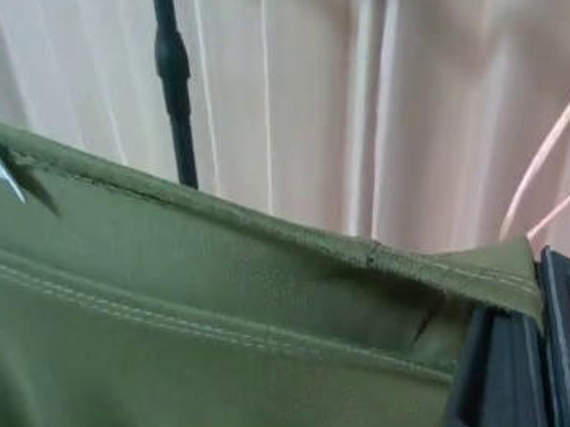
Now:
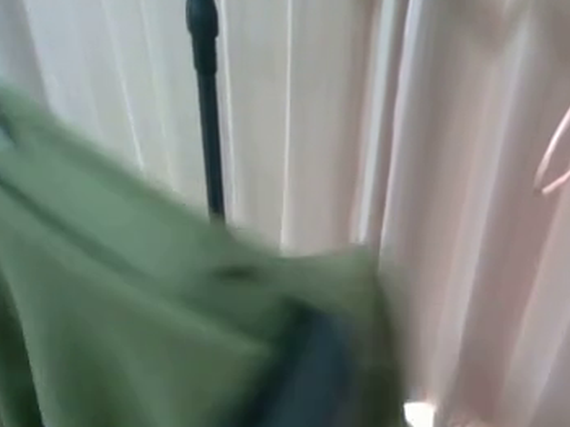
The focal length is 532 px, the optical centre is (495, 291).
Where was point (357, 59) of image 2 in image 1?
[335, 90]
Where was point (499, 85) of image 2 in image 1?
[480, 112]
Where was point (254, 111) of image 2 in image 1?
[236, 145]
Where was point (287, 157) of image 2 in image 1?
[270, 190]
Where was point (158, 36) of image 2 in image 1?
[137, 73]
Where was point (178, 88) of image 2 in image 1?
[159, 124]
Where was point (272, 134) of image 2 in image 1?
[255, 167]
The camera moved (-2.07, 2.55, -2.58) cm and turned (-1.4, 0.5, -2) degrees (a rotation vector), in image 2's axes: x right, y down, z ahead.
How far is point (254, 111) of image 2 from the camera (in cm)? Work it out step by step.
Match in image 1: (236, 145)
Lens distortion: small
Without the rotation = (236, 145) rotated by (1.4, -0.5, 2) degrees = (234, 121)
Parallax in x = 234 - 254 = -20 px
Pixels from centre = 234 - 495 = -261 px
Depth = (focal length * move right - pixels from centre * move ahead) / parallax = (532 * (-2.07) - (-261) * (-2.58)) / (-20) = (-1101.24 - 673.38) / (-20) = -1774.62 / (-20) = 88.7 cm
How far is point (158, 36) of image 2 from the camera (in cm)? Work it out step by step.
Match in image 1: (137, 73)
Lens distortion: too large to triangulate
Depth by eye: about 88.7 cm
